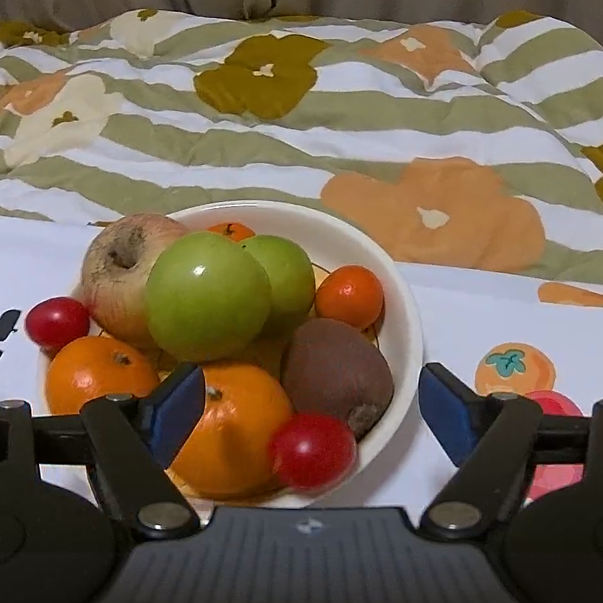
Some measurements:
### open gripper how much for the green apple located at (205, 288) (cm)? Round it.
That'd be about 5 cm.

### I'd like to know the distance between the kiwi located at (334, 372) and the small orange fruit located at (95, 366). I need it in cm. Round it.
~11 cm

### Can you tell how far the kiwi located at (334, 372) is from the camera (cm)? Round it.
21 cm, roughly.

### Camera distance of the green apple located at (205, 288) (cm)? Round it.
About 19 cm from the camera.

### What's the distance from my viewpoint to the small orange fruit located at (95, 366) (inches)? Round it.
It's about 8 in away.

